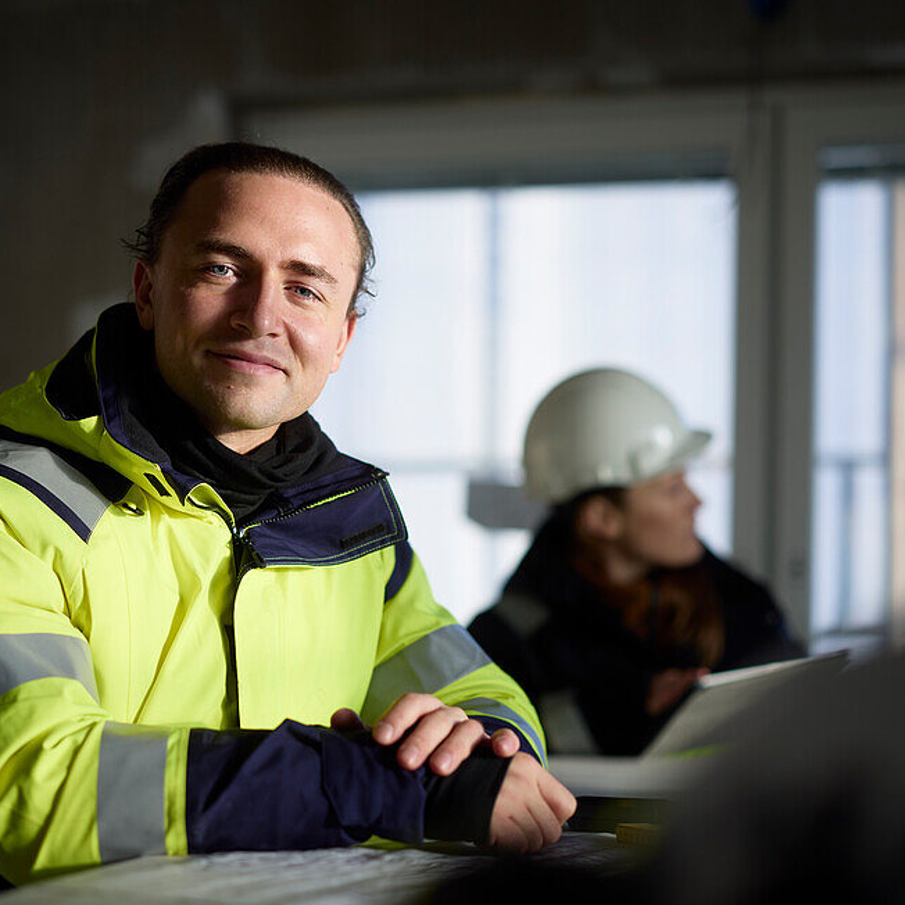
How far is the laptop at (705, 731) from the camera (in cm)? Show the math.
Opposite edges: (576, 797), (850, 657)
Actual span ≈ 36.3 cm
Apparent span = √((850 - 576)² + (797 - 657)²) = 308 px
Focal length ≈ 1240 px
Distance = focal length × actual span / apparent span = 1240 × 36.3 / 308 = 146.1 cm
